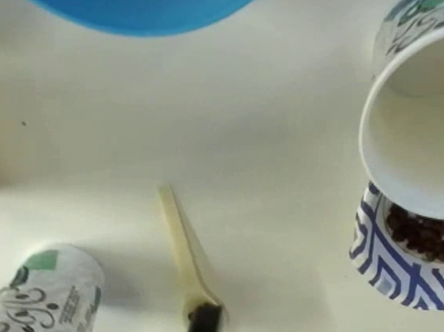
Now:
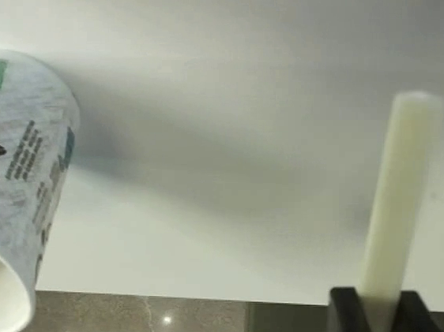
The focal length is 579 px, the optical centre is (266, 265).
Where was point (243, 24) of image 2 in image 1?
[186, 201]
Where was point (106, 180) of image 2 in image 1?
[132, 311]
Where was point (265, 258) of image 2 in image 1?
out of view
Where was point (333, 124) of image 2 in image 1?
[263, 246]
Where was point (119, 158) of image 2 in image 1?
[137, 295]
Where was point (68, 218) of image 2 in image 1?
out of view
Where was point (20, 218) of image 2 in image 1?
out of view
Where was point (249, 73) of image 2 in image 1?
[199, 227]
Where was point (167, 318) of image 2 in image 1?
out of view
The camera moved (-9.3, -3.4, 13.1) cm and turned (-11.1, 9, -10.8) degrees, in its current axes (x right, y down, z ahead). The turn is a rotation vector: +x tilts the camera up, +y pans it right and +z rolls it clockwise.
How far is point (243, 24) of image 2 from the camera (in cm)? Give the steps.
Same point in image 1: (186, 201)
Lens distortion: small
With the camera's turn undone = (186, 201) rotated by (11.1, -9, 10.8) degrees = (111, 55)
Shift in x = 111 - 243 = -132 px
Pixels from centre = 111 - 266 = -155 px
Depth = (focal length * move right - pixels from centre * move ahead) / shift = (579 * (-9.3) - (-155) * 13.1) / (-132) = (-5384.7 - (-2030.5)) / (-132) = -3354.2 / (-132) = 25.4 cm
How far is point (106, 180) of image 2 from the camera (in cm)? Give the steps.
Same point in image 1: (132, 311)
Lens distortion: small
With the camera's turn undone = (132, 311) rotated by (11.1, -9, 10.8) degrees = (35, 162)
Shift in x = 35 - 106 = -71 px
Pixels from centre = 35 - 266 = -231 px
Depth = (focal length * move right - pixels from centre * move ahead) / shift = (579 * (-9.3) - (-231) * 13.1) / (-71) = (-5384.7 - (-3026.1)) / (-71) = -2358.6 / (-71) = 33.2 cm
